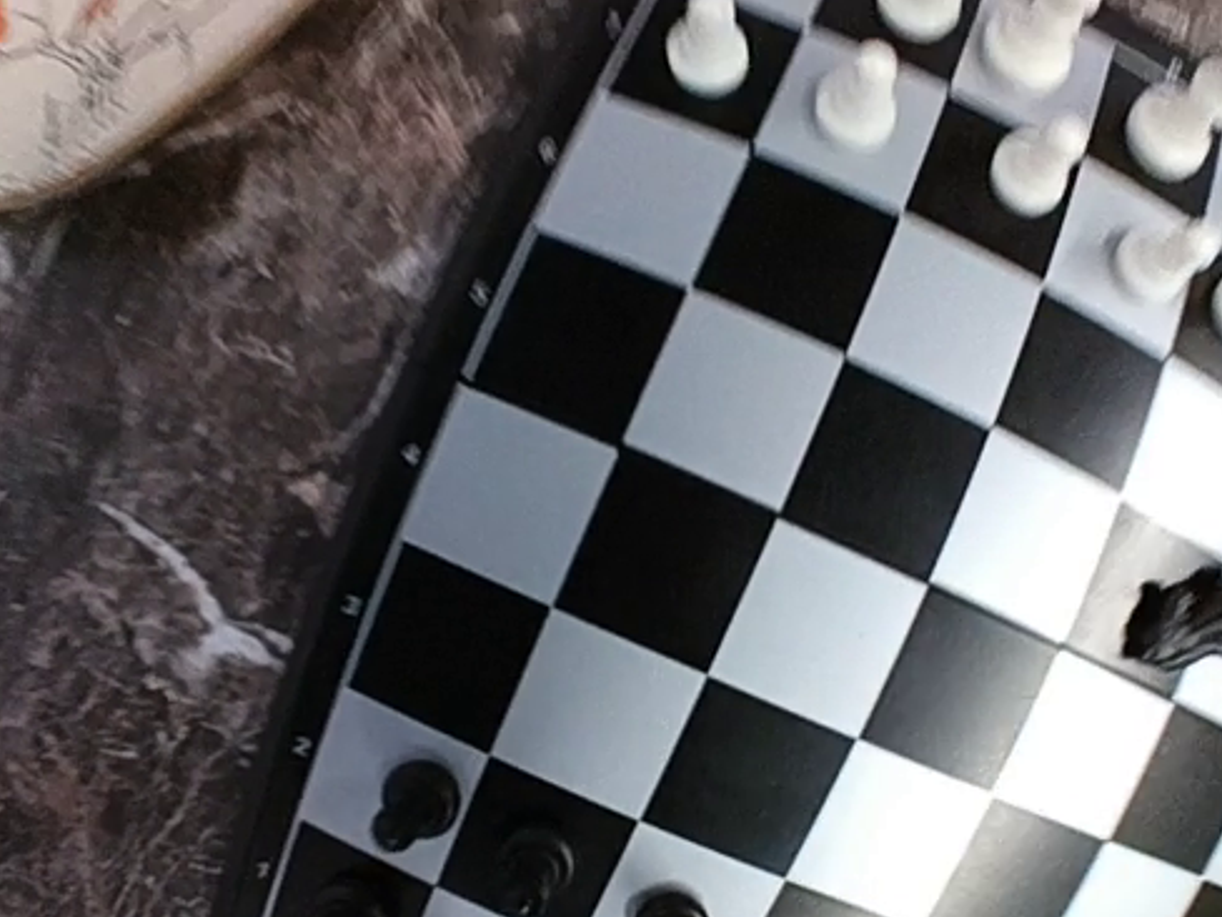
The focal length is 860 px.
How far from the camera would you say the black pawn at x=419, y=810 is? 15.6 cm
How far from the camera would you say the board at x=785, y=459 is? 15.5 cm
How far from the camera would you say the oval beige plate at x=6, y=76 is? 16.5 cm
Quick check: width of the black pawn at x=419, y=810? 1.4 cm
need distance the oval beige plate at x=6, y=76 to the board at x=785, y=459 22.5 cm
